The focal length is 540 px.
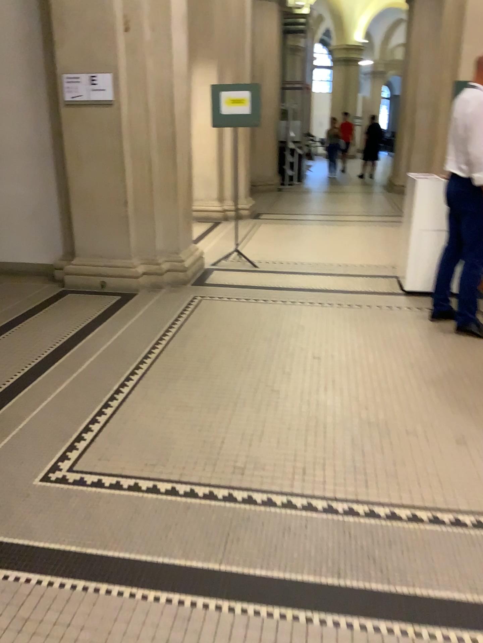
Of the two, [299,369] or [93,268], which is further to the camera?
[93,268]

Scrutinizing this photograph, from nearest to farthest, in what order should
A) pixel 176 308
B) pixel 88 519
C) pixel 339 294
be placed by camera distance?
pixel 88 519 → pixel 176 308 → pixel 339 294

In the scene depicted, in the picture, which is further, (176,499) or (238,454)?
(238,454)

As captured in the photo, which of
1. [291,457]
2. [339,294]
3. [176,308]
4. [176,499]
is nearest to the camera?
[176,499]

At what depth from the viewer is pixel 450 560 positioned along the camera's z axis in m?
1.87

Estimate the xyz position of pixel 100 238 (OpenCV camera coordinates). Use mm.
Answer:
(-1271, -690, 4871)

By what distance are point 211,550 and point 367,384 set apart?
1592 mm

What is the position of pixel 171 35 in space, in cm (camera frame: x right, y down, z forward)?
(-57, -229, 438)

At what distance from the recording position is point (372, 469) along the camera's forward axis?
2.37 metres

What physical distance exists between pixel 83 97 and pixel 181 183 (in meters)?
1.07

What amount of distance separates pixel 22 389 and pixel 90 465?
911 millimetres

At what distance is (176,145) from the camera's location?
15.6 feet

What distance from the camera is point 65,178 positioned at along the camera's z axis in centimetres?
499

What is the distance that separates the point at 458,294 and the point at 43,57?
161 inches

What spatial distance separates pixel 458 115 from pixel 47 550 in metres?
3.51

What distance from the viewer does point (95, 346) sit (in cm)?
365

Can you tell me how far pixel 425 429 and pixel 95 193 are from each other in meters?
3.46

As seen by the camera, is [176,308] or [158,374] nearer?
[158,374]

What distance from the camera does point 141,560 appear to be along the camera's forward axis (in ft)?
6.08

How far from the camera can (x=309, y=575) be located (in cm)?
180

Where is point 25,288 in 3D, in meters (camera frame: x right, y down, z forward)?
(-1.96, -0.23, 4.89)

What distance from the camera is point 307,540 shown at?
6.43 feet

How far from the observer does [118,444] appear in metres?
2.54
